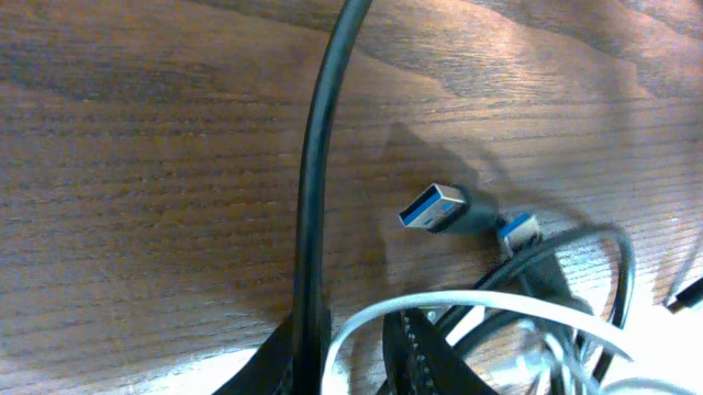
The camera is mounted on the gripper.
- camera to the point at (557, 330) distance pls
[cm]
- That's 12.8 cm.
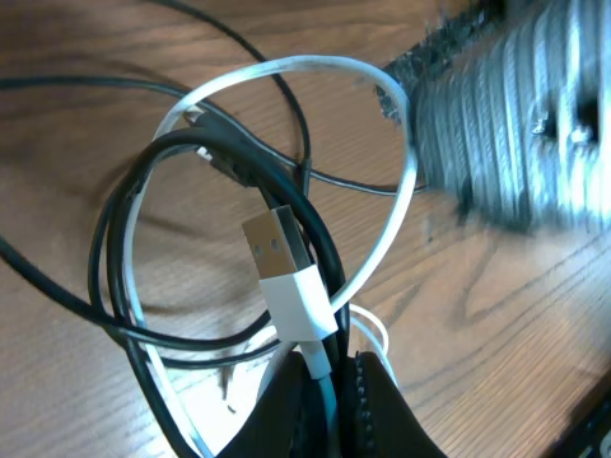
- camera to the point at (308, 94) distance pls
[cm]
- That's 28.5 cm.
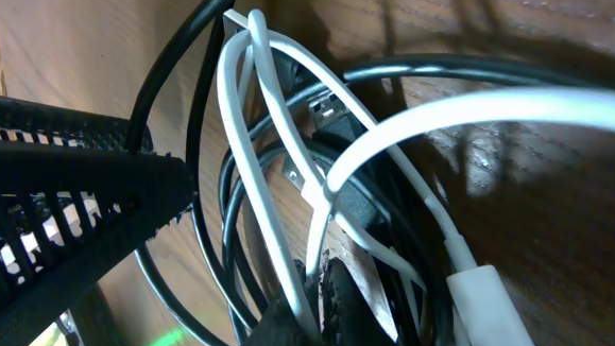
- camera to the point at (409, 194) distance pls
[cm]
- That's 8.4 cm.
